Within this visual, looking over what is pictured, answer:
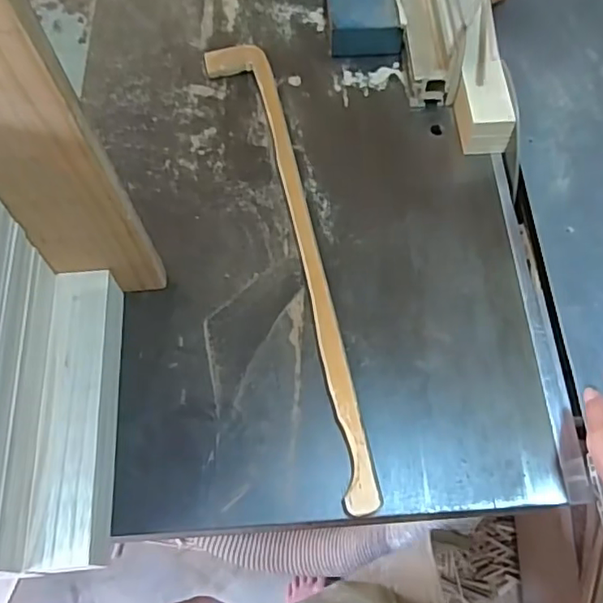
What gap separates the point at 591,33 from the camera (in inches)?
35.69

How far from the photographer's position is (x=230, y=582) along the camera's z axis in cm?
138.8

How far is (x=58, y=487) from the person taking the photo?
55.3 cm

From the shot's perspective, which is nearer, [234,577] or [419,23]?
[419,23]

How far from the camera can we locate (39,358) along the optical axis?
597mm

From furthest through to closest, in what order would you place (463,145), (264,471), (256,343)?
(463,145) → (256,343) → (264,471)

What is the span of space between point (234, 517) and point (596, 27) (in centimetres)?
92.1

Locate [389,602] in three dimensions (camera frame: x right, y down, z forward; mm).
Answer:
(154, 521, 953)

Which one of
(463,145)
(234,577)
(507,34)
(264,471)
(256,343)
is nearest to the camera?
(264,471)

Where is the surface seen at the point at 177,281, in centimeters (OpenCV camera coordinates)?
(-15.1, -2.3, 71.8)

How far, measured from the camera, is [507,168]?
0.771 meters

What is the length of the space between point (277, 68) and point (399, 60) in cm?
18.4

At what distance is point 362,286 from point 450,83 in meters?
0.331

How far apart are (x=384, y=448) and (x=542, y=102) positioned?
0.579 meters

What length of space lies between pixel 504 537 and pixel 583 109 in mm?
991

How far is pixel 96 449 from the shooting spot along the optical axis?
572mm

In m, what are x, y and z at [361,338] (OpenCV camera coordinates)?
(0.072, 0.045, 0.664)

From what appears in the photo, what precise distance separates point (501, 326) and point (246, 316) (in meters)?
0.304

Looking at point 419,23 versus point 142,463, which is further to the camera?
point 419,23

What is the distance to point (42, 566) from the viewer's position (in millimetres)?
523

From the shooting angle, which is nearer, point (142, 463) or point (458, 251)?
point (142, 463)

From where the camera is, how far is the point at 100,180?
0.530 meters

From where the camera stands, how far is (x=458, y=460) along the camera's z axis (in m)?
0.600
